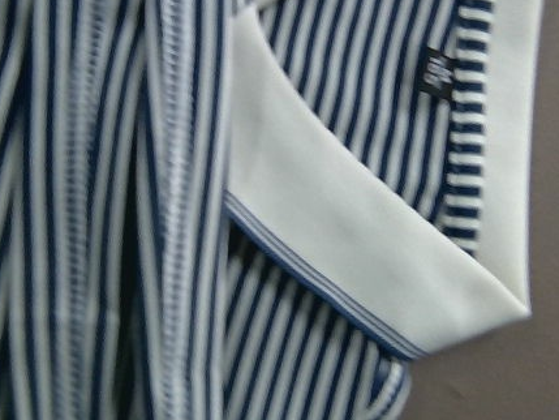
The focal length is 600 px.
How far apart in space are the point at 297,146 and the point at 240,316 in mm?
53

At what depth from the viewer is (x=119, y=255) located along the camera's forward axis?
16.6cm

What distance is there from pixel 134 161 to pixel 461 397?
0.128m

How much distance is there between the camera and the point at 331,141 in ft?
0.604

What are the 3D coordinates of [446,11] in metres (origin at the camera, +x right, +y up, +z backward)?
(0.055, 0.066, -0.197)

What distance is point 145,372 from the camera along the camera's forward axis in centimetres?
16.7

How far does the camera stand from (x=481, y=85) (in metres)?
0.198

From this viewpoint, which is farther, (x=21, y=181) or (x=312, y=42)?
(x=312, y=42)

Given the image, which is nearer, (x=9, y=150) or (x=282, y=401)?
(x=9, y=150)

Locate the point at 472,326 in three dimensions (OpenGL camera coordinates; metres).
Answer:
(0.059, -0.036, -0.190)

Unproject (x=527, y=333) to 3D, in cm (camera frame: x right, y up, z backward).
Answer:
(8.2, -4.1, -20.7)

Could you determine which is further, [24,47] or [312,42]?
[312,42]

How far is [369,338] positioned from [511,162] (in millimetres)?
75

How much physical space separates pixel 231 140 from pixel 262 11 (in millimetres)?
44

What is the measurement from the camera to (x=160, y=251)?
6.55 inches

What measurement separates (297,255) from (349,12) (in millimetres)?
80

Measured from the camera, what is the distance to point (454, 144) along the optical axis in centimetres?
19.6

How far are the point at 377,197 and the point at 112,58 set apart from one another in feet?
0.290

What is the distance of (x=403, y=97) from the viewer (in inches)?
7.70

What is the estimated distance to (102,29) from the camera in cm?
16.4

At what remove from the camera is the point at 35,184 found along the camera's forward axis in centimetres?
16.2
